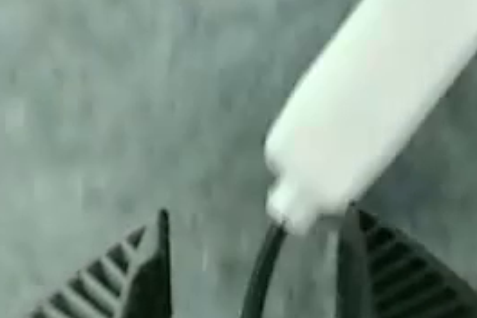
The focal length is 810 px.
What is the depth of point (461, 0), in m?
0.140
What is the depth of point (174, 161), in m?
0.169
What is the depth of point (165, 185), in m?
0.168
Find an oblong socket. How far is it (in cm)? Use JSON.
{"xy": [391, 71], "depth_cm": 14.1}
